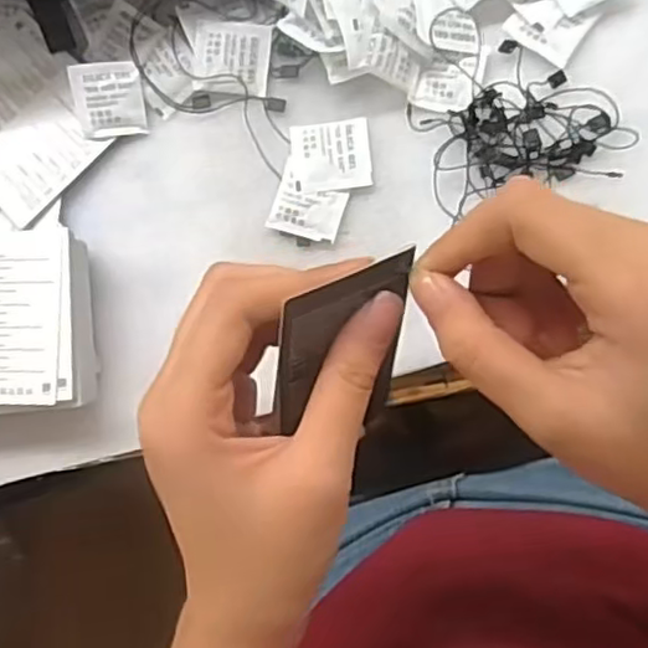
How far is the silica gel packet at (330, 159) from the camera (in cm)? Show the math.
Edges: (288, 157), (372, 157)
True size ≈ 4.6 cm
Size in the image = 372 - 288 = 84 px
Focal length ≈ 790 px
Depth = focal length × true size / size in the image = 790 × 4.6 / 84 = 43.3 cm
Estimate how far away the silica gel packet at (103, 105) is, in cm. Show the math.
Edges: (72, 100), (145, 100)
True size ≈ 4.1 cm
Size in the image = 145 - 72 = 73 px
Depth = focal length × true size / size in the image = 790 × 4.1 / 73 = 44.4 cm
